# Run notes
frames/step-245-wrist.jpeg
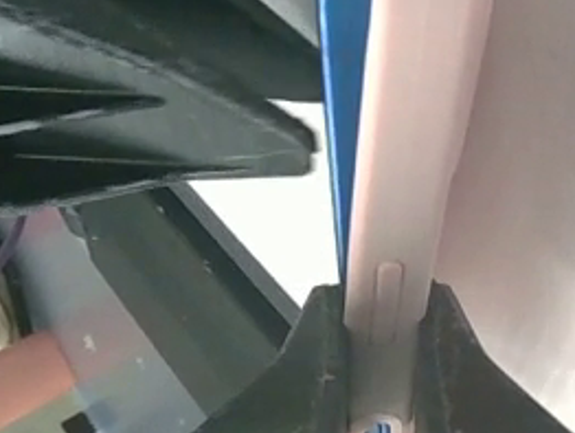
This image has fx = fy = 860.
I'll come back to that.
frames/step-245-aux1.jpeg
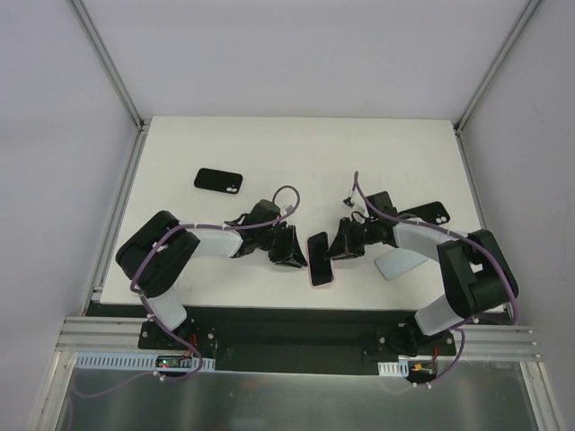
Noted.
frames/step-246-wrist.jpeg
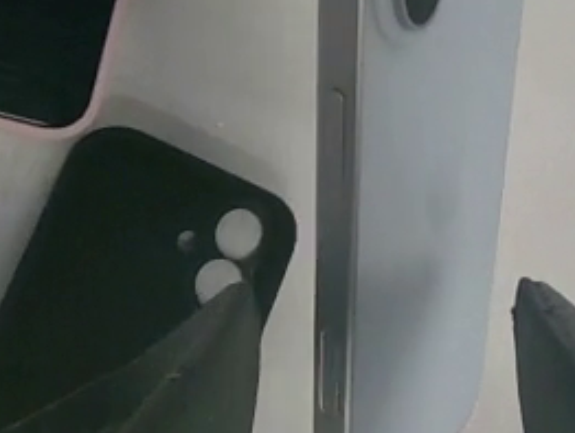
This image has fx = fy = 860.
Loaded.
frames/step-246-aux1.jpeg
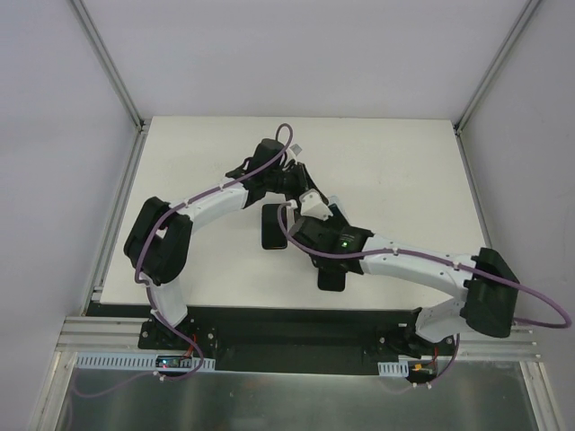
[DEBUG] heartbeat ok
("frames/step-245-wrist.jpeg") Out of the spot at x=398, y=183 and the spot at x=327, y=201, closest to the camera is the spot at x=398, y=183.
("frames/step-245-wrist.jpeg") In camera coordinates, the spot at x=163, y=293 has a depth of 43.0 cm.
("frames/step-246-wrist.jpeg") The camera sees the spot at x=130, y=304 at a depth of 26.7 cm.
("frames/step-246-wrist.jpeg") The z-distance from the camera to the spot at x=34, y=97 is 24.6 cm.
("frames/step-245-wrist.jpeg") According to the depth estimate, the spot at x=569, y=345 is 18.3 cm from the camera.
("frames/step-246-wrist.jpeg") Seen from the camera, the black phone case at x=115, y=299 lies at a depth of 26.5 cm.
